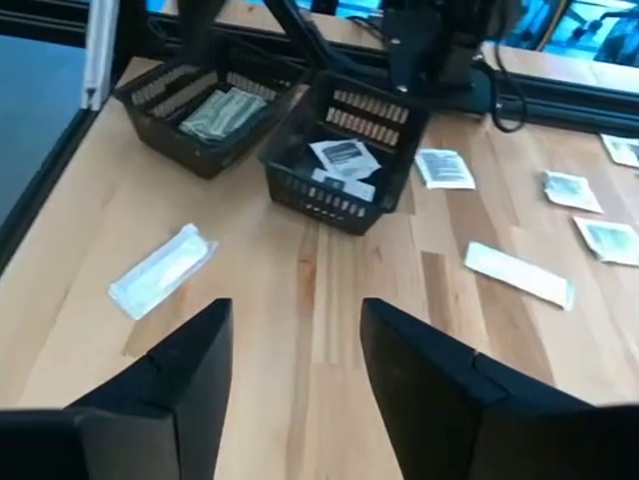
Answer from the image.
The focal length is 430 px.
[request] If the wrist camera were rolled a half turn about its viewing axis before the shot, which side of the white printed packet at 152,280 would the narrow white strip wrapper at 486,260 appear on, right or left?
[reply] left
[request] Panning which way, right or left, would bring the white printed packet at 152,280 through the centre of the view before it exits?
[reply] left
